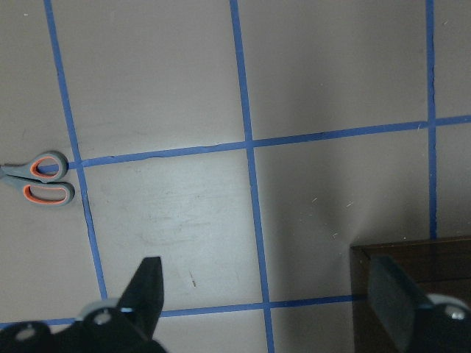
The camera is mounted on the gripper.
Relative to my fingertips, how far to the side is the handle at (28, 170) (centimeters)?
30.9 left
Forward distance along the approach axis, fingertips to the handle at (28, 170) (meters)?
0.305
